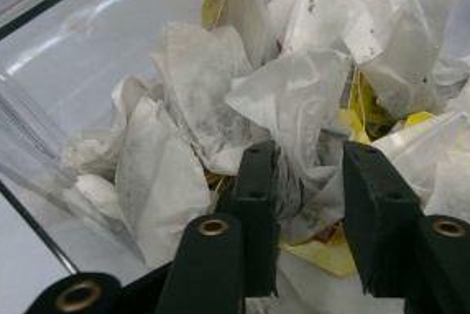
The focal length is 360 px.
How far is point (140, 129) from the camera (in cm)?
12.5
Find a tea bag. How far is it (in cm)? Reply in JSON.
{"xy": [201, 58], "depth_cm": 12.6}
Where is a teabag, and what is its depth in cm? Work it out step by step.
Location: (91, 150)
Endpoints: (81, 173), (135, 79)
Span in the image = sqrt((135 - 81)^2 + (173 - 79)^2) = 108 px
Physical span ≈ 4.2 cm
Depth = focal length * physical span / span in the image = 360 * 4.2 / 108 = 14.0 cm
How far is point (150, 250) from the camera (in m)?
0.100
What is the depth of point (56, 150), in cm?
19.0
